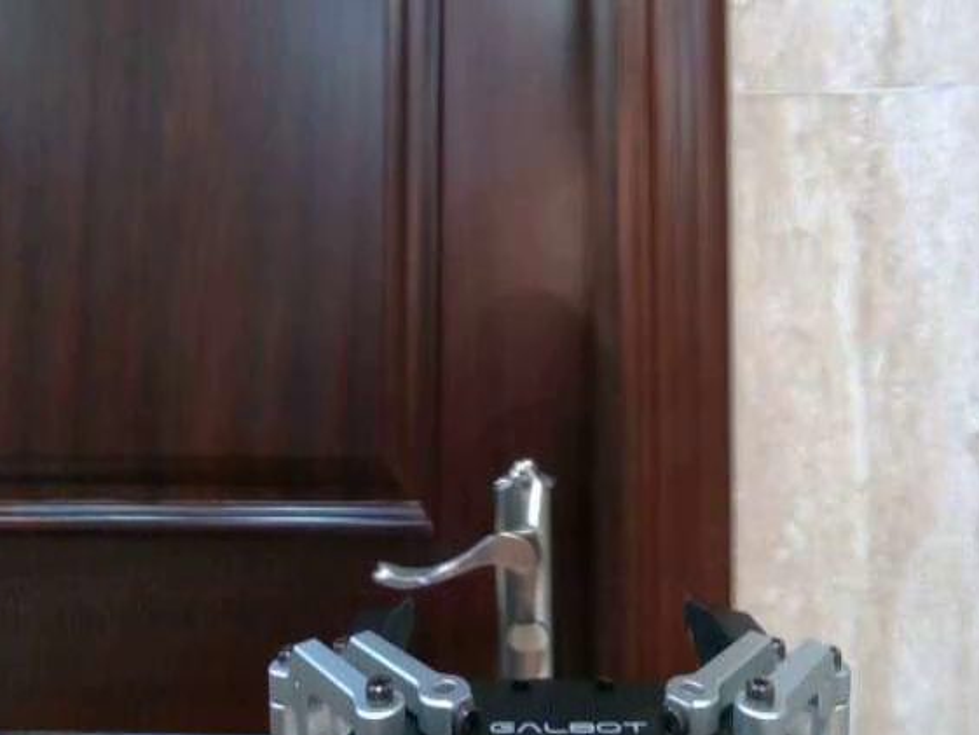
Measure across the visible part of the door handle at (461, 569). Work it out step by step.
Real span ≈ 12.9 cm
Opposite edges: (376, 569), (550, 569)
Apparent span = 550 − 376 = 174 px
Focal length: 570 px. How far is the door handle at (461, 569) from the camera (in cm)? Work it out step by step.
Distance = focal length × real span ÷ apparent span = 570 × 12.9 ÷ 174 = 42.3 cm
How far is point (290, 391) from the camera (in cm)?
46.1
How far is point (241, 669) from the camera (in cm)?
45.6
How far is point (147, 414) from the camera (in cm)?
46.6
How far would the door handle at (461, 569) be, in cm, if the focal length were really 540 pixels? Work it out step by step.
Distance = focal length × real span ÷ apparent span = 540 × 12.9 ÷ 174 = 40.0 cm
